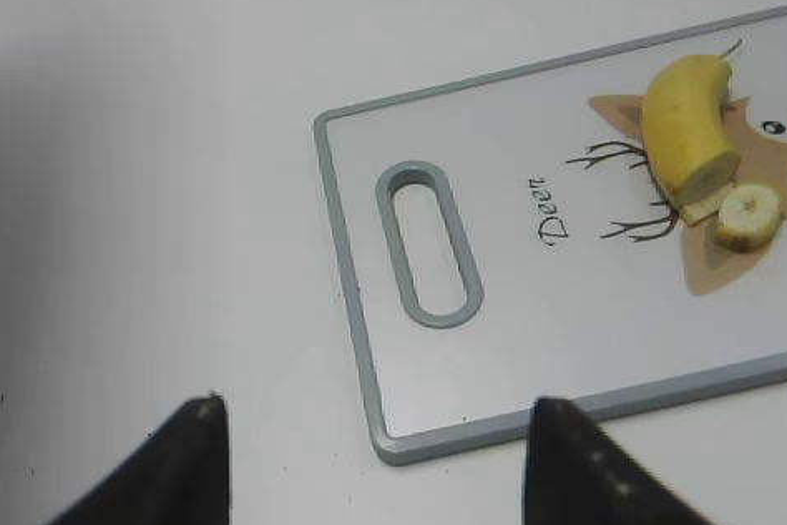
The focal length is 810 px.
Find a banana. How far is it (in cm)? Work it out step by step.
Pixel: (751, 213)
Opposite edges: (742, 250), (755, 185)
Apparent size = √((755 - 742)² + (250 - 185)²) = 66 px
True size ≈ 3.2 cm
Depth = focal length × true size / apparent size = 810 × 3.2 / 66 = 39.3 cm
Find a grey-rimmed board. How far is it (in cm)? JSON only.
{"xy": [585, 313], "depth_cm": 37.0}
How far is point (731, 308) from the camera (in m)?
0.363
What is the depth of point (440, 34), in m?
0.515
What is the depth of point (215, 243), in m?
0.432
